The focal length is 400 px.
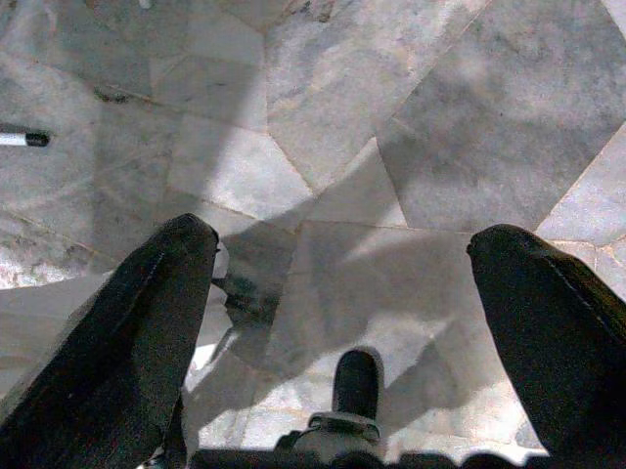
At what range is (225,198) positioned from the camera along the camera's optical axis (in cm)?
67.3

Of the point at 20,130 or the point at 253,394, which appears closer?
the point at 253,394

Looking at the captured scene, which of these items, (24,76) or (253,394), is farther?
(24,76)

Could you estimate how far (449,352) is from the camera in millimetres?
594

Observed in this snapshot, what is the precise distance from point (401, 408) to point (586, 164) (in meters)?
0.464

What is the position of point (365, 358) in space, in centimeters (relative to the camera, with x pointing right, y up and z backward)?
(7.8, -19.2, -60.9)

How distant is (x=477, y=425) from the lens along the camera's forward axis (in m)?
0.583

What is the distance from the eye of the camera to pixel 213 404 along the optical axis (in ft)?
2.060

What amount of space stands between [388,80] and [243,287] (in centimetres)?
41.9

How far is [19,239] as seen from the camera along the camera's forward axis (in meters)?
0.712

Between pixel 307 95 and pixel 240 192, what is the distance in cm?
20.2

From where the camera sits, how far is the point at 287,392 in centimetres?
62.7

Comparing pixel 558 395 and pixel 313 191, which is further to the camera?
pixel 313 191

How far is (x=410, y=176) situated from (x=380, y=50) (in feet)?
0.739

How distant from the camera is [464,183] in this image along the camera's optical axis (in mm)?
621

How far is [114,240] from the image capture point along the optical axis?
68.3 centimetres

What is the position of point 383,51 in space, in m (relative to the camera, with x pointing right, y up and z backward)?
(0.117, 0.306, -0.668)

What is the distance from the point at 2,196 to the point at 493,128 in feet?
2.860

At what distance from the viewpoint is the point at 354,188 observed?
0.645 metres

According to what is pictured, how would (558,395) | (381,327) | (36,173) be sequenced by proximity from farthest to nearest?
(36,173) → (381,327) → (558,395)

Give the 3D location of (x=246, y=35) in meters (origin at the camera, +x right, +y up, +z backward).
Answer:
(-0.122, 0.354, -0.710)

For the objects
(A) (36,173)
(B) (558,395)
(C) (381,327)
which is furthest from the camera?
(A) (36,173)

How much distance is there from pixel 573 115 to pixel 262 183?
0.501 m
